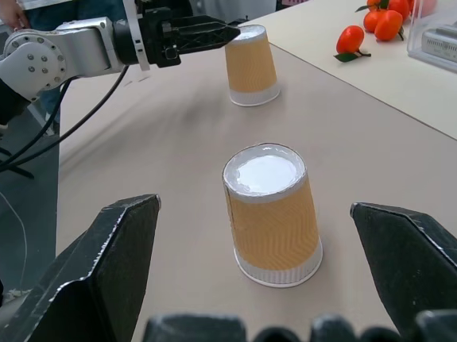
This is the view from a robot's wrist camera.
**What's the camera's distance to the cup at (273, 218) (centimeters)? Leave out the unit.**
19.2

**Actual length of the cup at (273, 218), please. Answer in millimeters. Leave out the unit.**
104

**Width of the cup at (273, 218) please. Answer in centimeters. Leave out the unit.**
5.7

